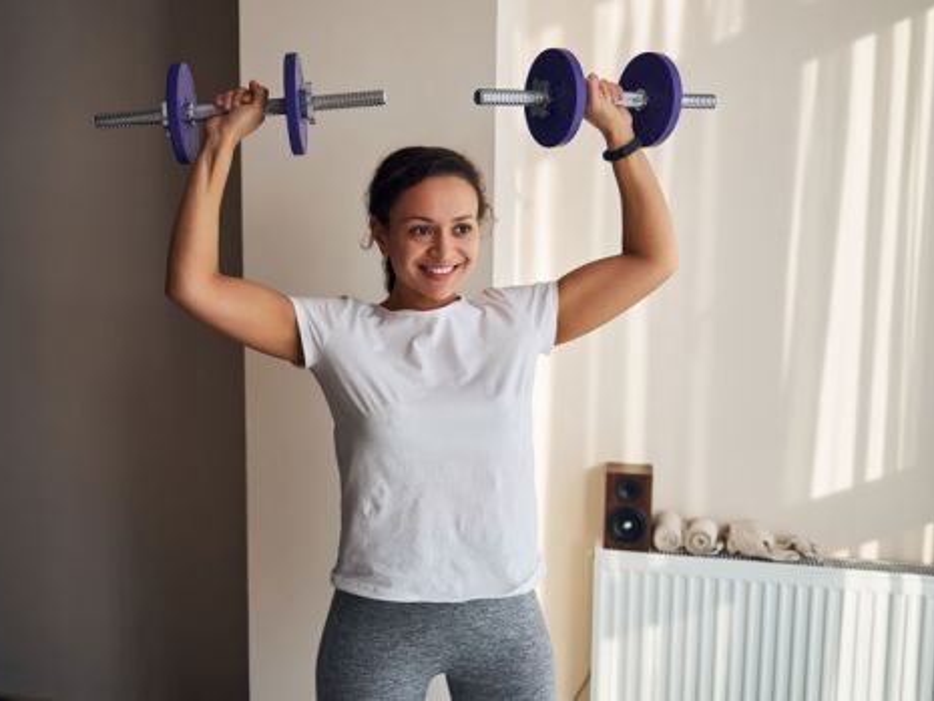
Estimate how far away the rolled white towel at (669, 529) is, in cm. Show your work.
Edge pixels: (667, 510), (667, 553)
Physical size ≈ 8.1 cm
Apparent size = 553 − 510 = 43 px
Focal length ≈ 890 px
Distance from the camera = focal length × physical size / apparent size = 890 × 8.1 / 43 = 167.7 cm
